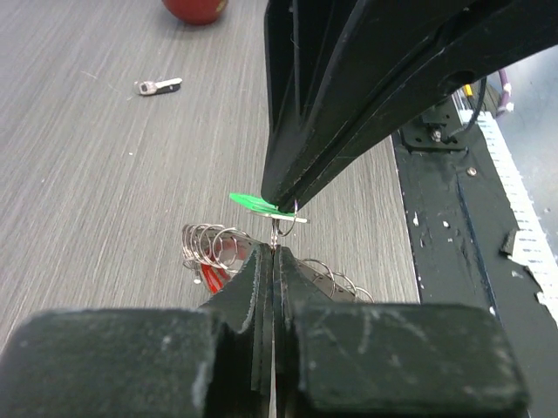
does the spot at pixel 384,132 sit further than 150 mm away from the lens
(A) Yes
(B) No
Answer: B
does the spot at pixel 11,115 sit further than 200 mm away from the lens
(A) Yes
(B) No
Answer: A
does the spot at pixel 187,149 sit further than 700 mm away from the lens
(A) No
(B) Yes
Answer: A
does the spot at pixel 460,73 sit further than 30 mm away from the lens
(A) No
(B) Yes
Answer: B
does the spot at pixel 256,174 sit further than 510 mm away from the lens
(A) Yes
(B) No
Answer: B
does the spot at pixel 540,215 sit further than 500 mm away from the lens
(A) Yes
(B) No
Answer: B
